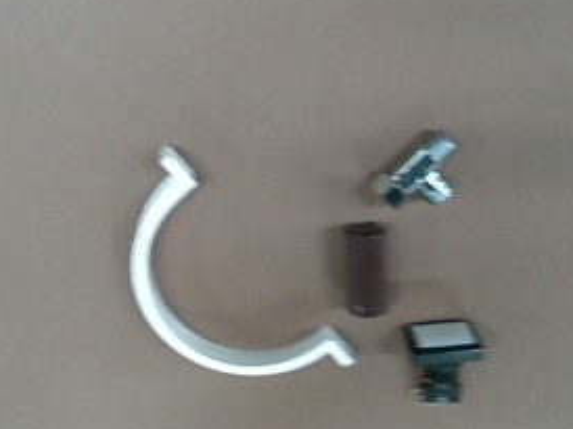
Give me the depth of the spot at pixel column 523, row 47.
0.537 metres.
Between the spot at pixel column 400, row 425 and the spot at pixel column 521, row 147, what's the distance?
0.230 metres.
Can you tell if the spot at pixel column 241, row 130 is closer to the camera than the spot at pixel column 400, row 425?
Yep.
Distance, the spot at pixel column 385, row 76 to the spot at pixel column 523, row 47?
0.094 metres.
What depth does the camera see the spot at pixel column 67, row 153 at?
0.540 metres.
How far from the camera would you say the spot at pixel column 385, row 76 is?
0.537 metres.
